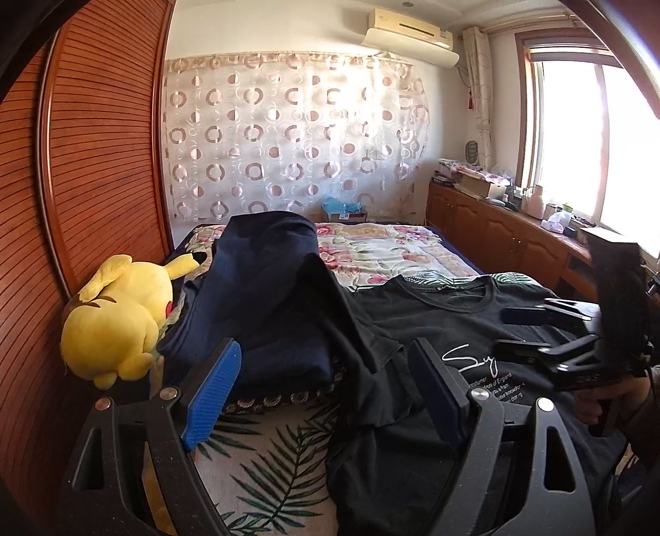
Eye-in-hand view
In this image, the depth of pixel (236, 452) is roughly 17.3 cm.
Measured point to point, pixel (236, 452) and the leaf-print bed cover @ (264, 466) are 2.9 cm apart.
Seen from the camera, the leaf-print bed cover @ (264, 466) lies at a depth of 16.4 cm.
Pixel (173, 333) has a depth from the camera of 19.0 cm.
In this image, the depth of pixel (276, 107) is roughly 157.0 cm.
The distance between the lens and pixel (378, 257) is 114.2 cm.
